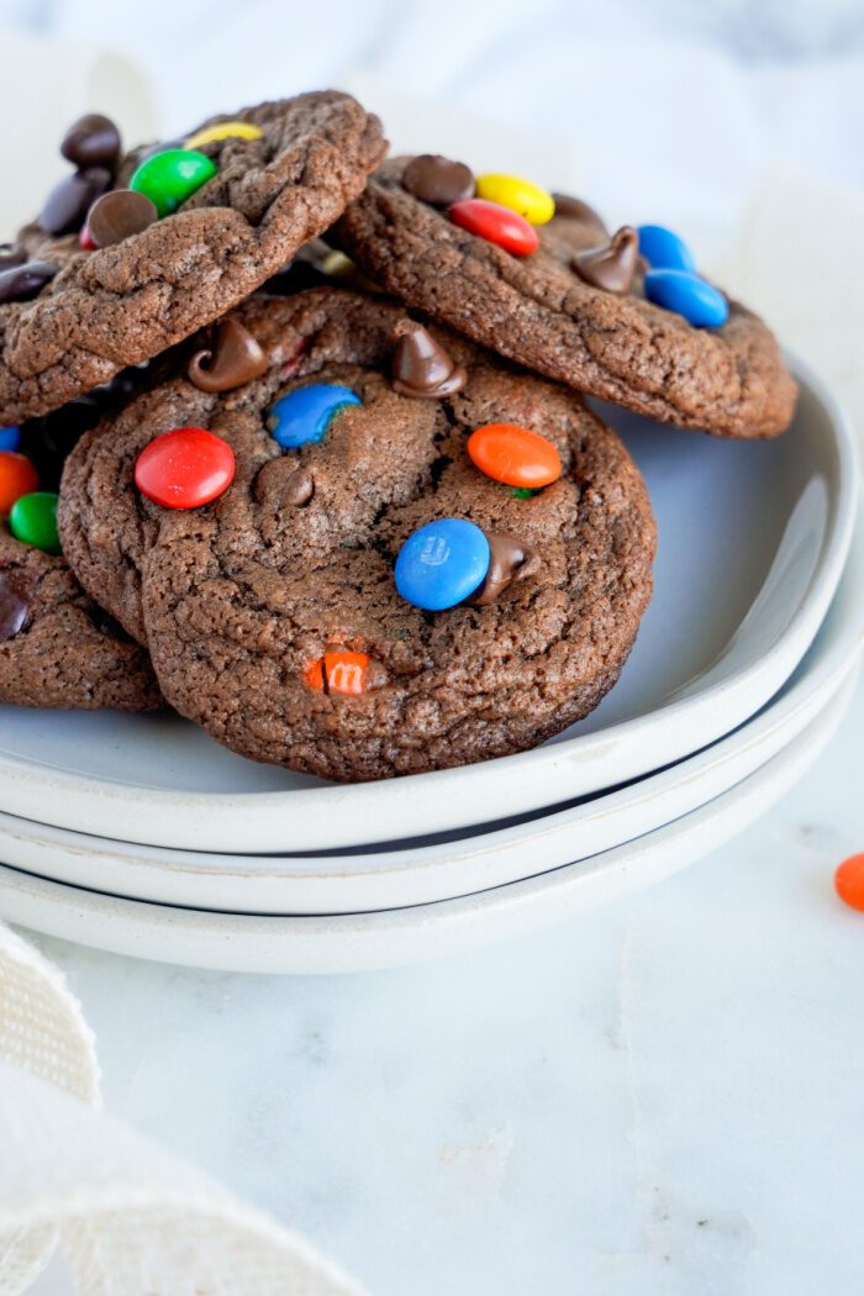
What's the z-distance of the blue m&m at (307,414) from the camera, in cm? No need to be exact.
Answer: 26 cm
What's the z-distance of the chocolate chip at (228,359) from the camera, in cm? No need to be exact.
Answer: 26 cm
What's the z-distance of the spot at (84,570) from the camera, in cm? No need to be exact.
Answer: 26 cm
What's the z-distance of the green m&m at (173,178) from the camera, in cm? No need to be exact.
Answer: 26 cm
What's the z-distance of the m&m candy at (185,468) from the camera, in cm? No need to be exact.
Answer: 25 cm
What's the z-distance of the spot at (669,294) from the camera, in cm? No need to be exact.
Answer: 28 cm
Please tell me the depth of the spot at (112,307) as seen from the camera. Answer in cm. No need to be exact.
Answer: 25 cm
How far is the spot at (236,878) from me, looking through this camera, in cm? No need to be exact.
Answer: 23 cm
